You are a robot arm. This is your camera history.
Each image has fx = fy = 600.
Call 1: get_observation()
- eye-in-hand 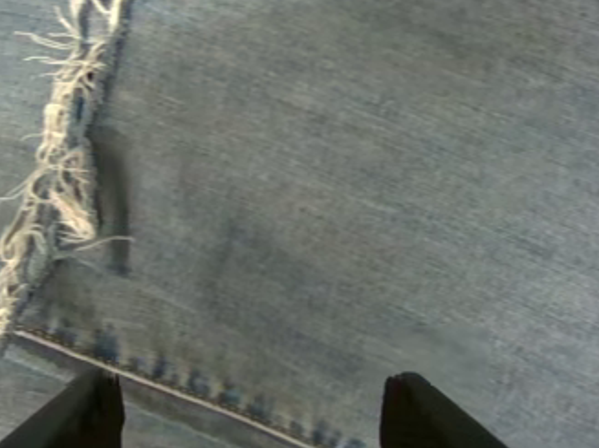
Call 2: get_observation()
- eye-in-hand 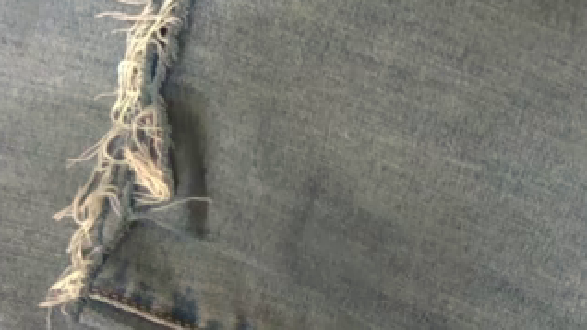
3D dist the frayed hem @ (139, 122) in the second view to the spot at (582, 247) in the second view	6in
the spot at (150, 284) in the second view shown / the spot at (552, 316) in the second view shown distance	6in
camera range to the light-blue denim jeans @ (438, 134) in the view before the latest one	8in
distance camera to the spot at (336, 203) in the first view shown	8in
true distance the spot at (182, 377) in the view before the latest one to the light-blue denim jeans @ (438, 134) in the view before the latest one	5in
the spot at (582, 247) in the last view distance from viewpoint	8in
